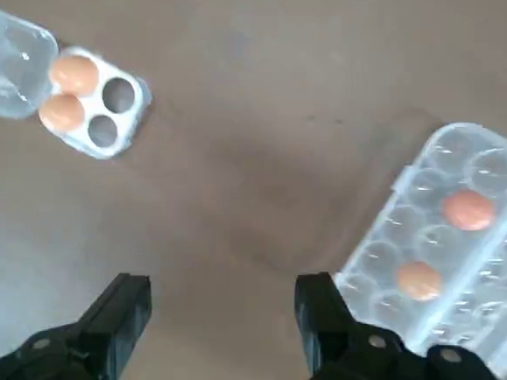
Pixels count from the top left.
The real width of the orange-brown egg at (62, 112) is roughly 4.2 cm.
